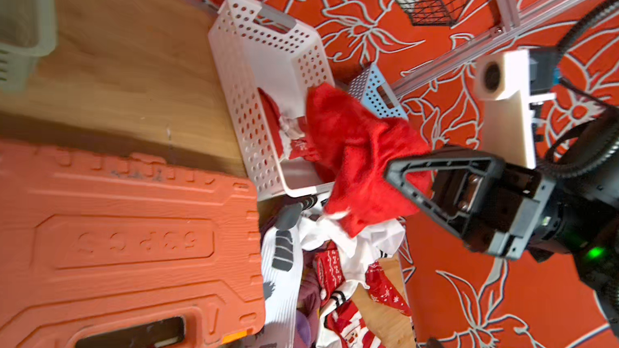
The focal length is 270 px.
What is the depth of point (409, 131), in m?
0.216
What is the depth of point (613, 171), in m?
0.210
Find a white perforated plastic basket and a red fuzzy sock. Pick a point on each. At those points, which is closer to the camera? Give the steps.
White perforated plastic basket: pixel (234, 66), depth ≈ 40.5 cm
Red fuzzy sock: pixel (356, 150), depth ≈ 21.2 cm
Compare the depths: 21.2 < 40.5
Closer: red fuzzy sock
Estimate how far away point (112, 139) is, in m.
0.311
